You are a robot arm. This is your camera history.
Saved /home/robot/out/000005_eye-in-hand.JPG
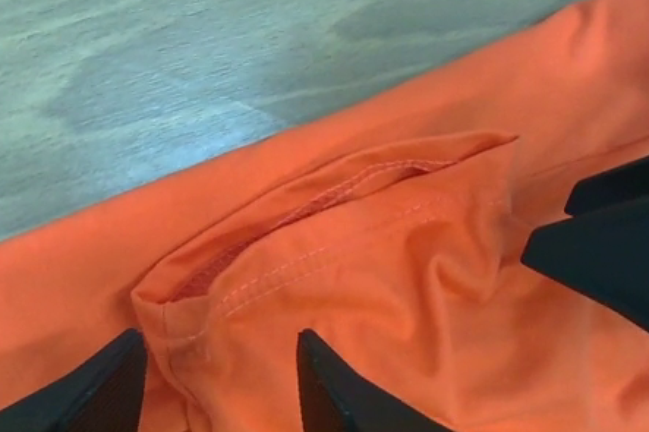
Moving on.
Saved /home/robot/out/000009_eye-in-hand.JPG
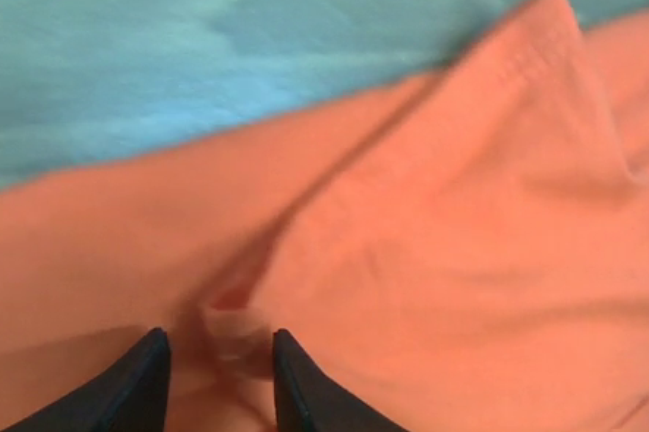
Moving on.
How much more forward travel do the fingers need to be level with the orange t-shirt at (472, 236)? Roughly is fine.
4 centimetres
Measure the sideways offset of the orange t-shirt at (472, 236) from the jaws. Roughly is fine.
8 centimetres right
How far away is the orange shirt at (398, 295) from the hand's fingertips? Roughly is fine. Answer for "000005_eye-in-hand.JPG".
8 centimetres
